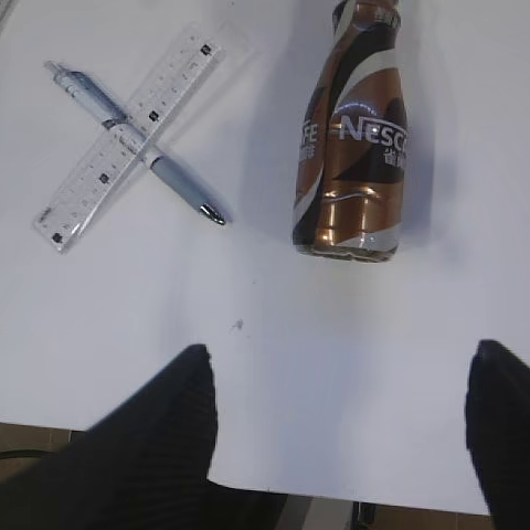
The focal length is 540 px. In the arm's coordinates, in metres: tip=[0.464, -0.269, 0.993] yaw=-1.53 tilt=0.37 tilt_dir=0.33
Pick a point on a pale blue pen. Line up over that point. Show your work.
Pale blue pen: pixel (77, 83)
Where the gripper would land: (368, 263)
Gap right in the image ≈ -0.179 m
Gap up in the image ≈ 0.109 m
Image right, in the arm's axes = (cos(yaw), sin(yaw)) = (cos(-1.53), sin(-1.53)) = (0.041, -0.999)
Image up, in the arm's axes = (-sin(yaw), cos(yaw)) = (0.999, 0.041)
Move = gap right * image right + gap up * image up = -0.179 * (0.041, -0.999) + 0.109 * (0.999, 0.041) = (0.102, 0.183) m
Target = tip + move = (0.464, -0.269) + (0.102, 0.183) = (0.566, -0.086) m
Length of the move = sqrt(0.102^2 + 0.183^2) = 0.210 m
Lined up before moving (within 0.02 m)? 0.210 >= 0.02, so no
